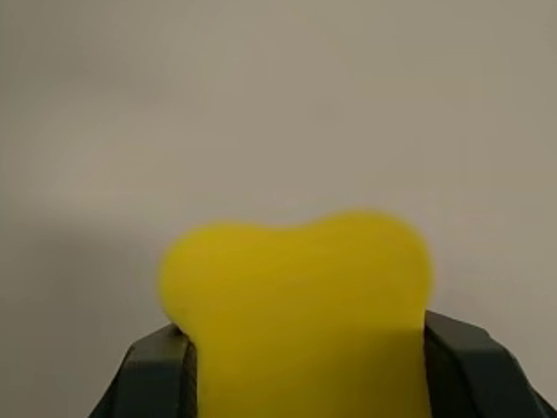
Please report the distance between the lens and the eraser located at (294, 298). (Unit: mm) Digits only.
91
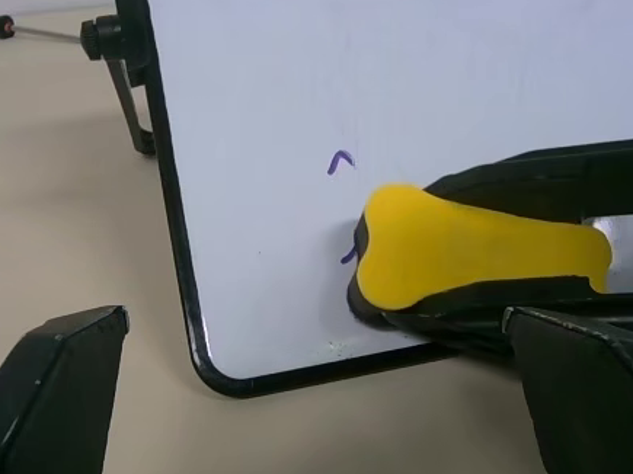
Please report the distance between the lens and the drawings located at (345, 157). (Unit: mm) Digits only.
184
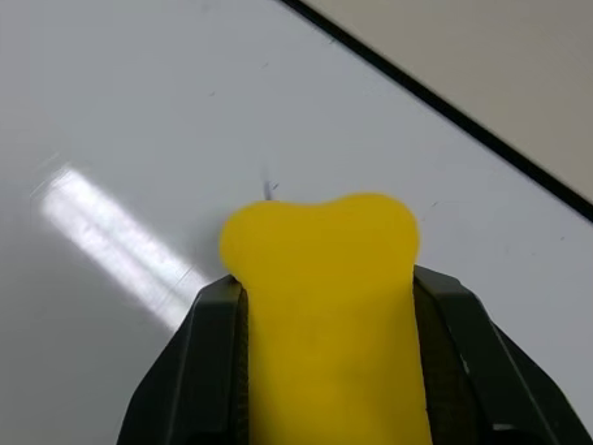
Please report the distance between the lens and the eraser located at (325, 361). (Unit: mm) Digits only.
86
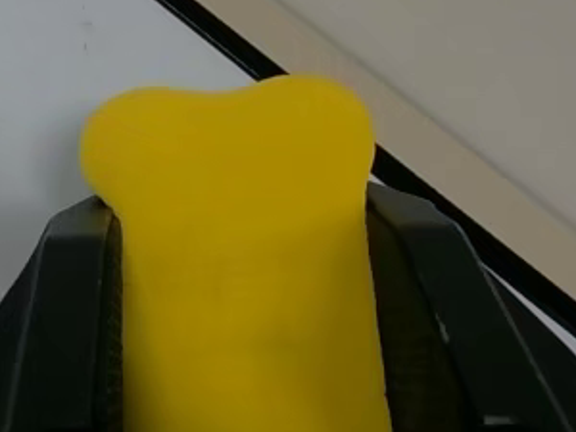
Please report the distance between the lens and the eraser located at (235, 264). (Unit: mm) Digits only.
91
